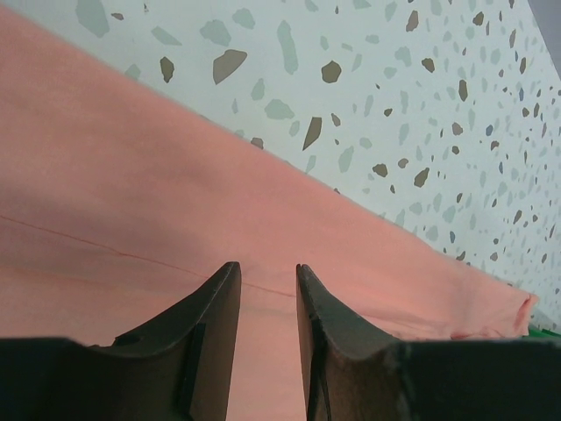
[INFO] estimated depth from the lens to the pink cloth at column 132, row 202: 18 cm
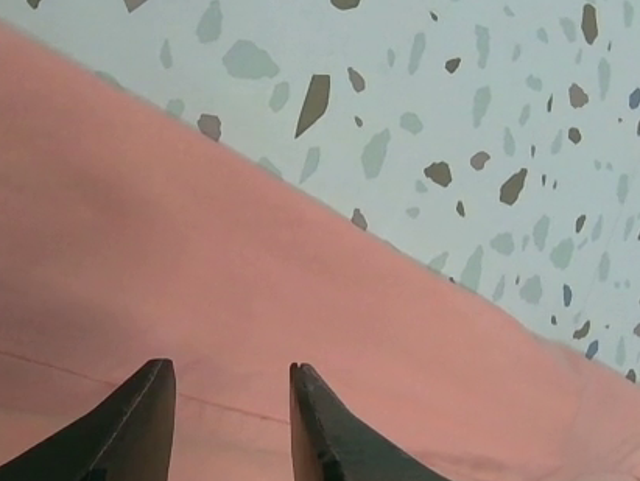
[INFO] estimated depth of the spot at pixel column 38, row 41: 17 cm
